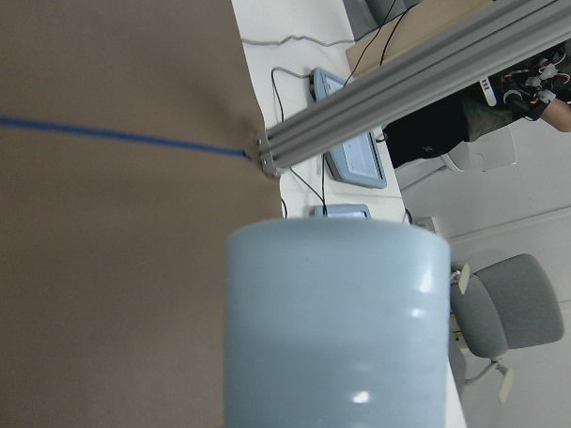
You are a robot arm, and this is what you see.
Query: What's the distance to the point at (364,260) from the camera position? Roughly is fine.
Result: 0.11 metres.
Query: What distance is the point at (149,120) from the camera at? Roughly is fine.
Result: 0.51 metres.
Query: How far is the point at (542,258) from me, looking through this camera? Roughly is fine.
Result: 2.09 metres.
